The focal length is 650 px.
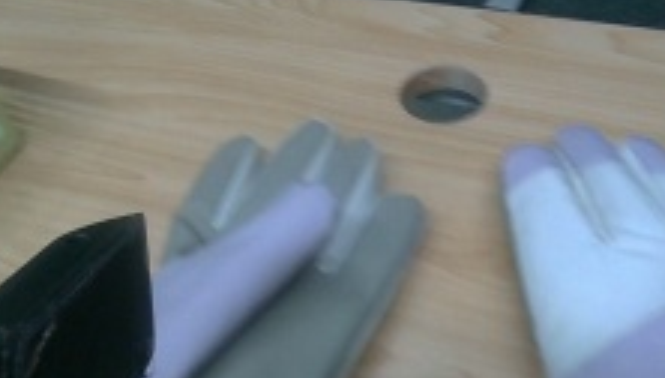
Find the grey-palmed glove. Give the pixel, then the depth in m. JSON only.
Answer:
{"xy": [271, 313], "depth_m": 0.264}

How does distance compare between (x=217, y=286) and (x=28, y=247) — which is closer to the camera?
(x=217, y=286)

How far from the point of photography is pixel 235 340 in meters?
0.26

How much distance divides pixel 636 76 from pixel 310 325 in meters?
0.24

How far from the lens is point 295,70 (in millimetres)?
409

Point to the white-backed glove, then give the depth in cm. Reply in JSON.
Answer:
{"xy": [615, 253], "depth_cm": 24.2}

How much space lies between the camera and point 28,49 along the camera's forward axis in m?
0.46

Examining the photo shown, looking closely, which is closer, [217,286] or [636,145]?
[217,286]

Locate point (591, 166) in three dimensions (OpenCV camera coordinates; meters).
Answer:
(0.112, -0.010, 0.279)

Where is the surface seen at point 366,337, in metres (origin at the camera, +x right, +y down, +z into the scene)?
(0.014, 0.061, 0.265)

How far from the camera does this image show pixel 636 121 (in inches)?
13.40

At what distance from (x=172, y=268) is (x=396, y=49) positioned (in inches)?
8.41

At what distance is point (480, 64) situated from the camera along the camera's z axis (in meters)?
0.39

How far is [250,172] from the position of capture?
32.6 centimetres

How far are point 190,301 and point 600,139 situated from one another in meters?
0.20

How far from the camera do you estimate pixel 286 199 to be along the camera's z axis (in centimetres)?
25.9

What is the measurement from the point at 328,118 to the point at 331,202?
0.12 meters

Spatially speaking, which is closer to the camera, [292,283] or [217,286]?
[217,286]

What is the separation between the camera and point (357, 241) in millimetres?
284
